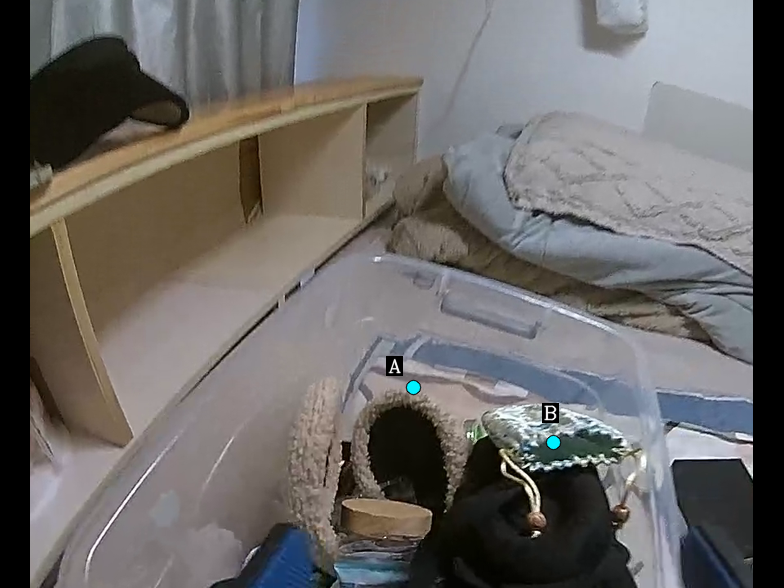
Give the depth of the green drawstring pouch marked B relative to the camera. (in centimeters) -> 28.9 centimetres.
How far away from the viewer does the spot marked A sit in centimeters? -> 57.5 centimetres.
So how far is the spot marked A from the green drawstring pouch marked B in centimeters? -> 29.6 centimetres.
